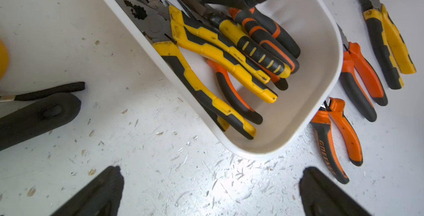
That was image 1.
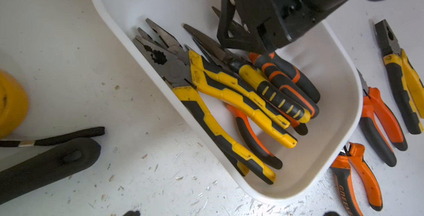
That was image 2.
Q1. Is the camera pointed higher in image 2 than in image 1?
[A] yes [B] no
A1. [A]

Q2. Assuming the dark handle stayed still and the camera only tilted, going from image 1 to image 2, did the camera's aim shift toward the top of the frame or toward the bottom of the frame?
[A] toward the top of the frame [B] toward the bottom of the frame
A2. [A]

